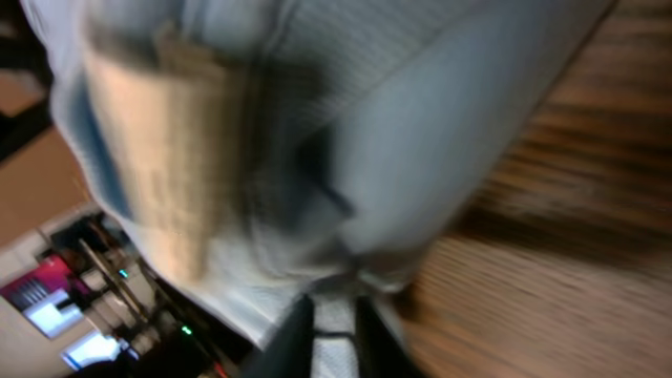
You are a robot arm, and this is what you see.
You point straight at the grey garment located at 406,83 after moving 1 centimetre to the right and 6 centimetres up.
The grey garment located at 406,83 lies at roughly 6 centimetres from the camera.
